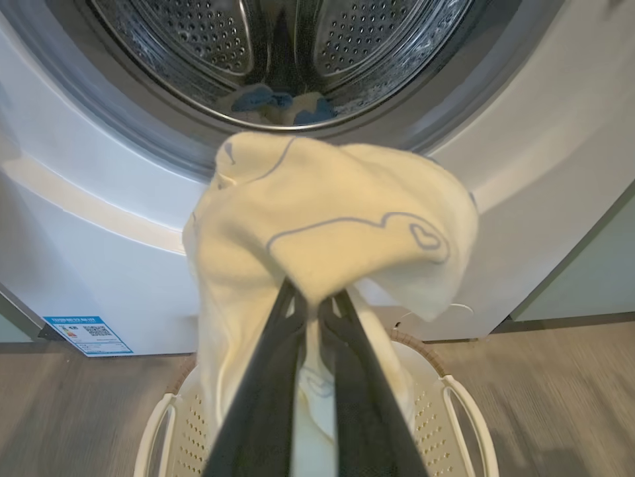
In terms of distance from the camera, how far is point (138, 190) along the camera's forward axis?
0.263 m

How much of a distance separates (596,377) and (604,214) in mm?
345

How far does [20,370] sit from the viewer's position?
459mm

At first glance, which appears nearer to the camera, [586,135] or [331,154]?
[331,154]

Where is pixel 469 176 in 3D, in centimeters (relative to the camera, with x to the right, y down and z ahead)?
(13.0, -5.3, 27.5)

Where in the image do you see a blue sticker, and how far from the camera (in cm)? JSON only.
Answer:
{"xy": [89, 334], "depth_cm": 40.0}

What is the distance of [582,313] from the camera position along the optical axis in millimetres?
462

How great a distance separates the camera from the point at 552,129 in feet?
0.789

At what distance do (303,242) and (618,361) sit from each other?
2.249 feet

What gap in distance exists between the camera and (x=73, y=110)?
0.694ft

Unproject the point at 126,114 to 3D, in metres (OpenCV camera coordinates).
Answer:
(-0.132, -0.085, 0.217)

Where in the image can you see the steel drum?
(296, 38)

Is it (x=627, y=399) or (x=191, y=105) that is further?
(x=627, y=399)

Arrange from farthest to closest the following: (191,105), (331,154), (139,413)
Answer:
(139,413) > (191,105) > (331,154)

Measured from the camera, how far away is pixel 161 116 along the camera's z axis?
230mm

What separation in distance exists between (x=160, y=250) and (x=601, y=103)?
0.368 meters

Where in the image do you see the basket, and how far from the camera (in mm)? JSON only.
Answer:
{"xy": [433, 415], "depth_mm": 356}

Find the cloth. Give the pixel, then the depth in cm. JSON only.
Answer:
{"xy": [324, 219], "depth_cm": 9.5}

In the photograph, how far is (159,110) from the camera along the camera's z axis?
0.771 feet

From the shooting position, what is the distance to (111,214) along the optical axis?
26.9 centimetres

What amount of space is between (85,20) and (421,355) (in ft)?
1.368
